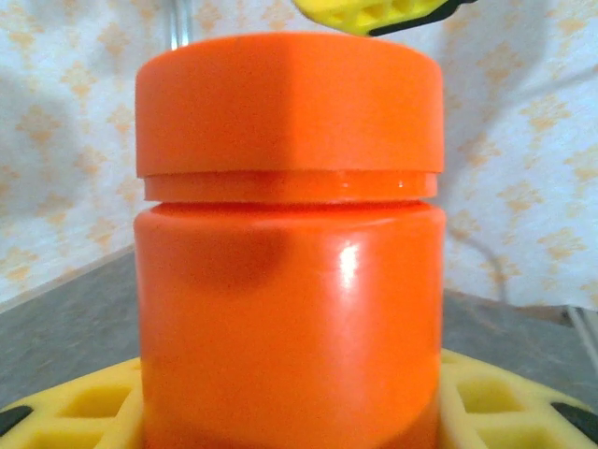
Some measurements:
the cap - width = 22 millimetres
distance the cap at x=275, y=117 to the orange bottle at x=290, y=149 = 5 millimetres
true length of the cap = 52 millimetres
